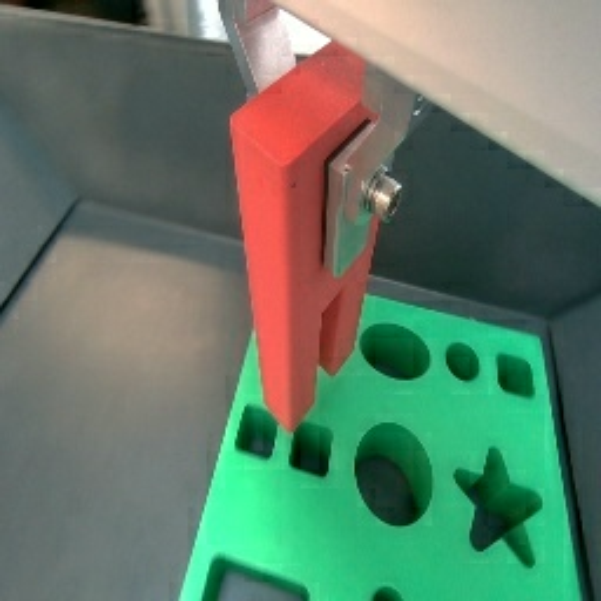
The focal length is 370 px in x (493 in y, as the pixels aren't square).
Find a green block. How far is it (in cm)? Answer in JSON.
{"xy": [426, 468], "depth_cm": 26.0}
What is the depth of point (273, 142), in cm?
10.5
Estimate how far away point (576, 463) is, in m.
0.295
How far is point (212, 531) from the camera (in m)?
0.234
